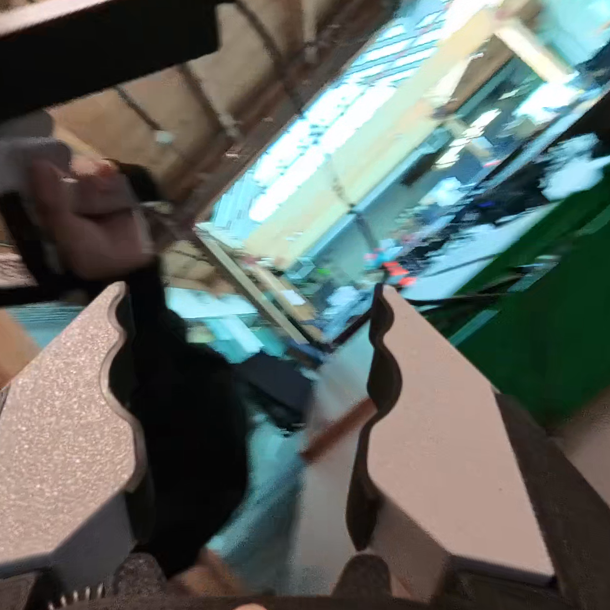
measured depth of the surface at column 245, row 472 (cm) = 43.4
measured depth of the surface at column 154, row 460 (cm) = 38.1
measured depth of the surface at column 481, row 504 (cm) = 7.0
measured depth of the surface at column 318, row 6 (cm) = 510.4
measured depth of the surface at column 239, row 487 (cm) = 42.8
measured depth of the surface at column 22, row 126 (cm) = 28.2
